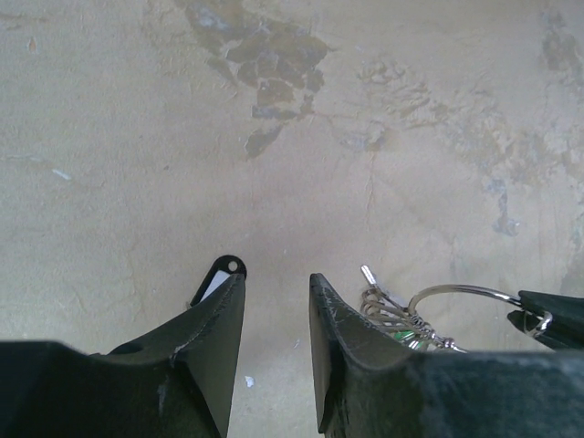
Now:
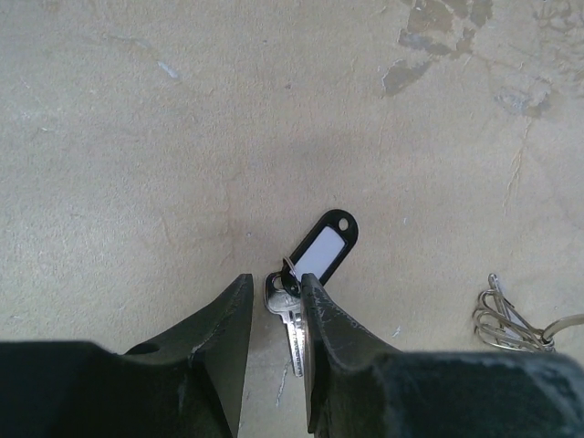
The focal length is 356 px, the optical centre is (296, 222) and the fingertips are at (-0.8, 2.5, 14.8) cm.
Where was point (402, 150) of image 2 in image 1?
[272, 197]
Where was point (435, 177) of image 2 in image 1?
[304, 212]
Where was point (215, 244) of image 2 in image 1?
[126, 304]
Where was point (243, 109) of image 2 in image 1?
[131, 192]
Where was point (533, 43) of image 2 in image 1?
[362, 96]
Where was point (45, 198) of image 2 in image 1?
out of view
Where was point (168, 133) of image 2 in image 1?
[70, 224]
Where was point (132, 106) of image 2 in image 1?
[35, 208]
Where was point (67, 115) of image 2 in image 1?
out of view
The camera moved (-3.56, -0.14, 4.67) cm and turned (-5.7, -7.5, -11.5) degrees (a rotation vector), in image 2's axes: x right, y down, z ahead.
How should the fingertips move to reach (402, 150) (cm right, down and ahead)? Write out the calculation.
Same point in image 1: (272, 197)
Lens distortion: small
With the camera's turn undone = (272, 197) rotated by (5.7, 7.5, 11.5) degrees = (328, 162)
Shift in x = 328 − 402 = -74 px
Pixels from centre = 328 − 296 = 32 px
Depth = (focal length × move right − pixels from centre × move ahead) / shift = (356 × (-3.56) − 32 × 4.67) / (-74) = (-1267.36 − 149.44) / (-74) = -1416.8 / (-74) = 19.1 cm
Right of the camera = (x − centre x) × depth / focal length = (402 − 296) × 19.1 / 356 = 5.7 cm
Down from the camera = (y − centre y) × depth / focal length = (150 − 222) × 19.1 / 356 = -3.9 cm
Offset = (right, down, depth) − fingertips = (5.7, -3.9, 19.1) − (-0.8, 2.5, 14.8) = (6.5, -6.4, 4.3) cm
Between the fingers? no
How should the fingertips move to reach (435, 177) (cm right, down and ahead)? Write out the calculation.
Same point in image 1: (304, 212)
Lens distortion: small
With the camera's turn undone = (304, 212) rotated by (5.7, 7.5, 11.5) degrees = (356, 183)
Shift in x = 356 − 435 = -79 px
Pixels from centre = 356 − 296 = 60 px
Depth = (focal length × move right − pixels from centre × move ahead) / shift = (356 × (-3.56) − 60 × 4.67) / (-79) = (-1267.36 − 280.2) / (-79) = -1547.56 / (-79) = 19.6 cm
Right of the camera = (x − centre x) × depth / focal length = (435 − 296) × 19.6 / 356 = 7.7 cm
Down from the camera = (y − centre y) × depth / focal length = (177 − 222) × 19.6 / 356 = -2.5 cm
Offset = (right, down, depth) − fingertips = (7.7, -2.5, 19.6) − (-0.8, 2.5, 14.8) = (8.5, -5.0, 4.8) cm
Between the fingers? no
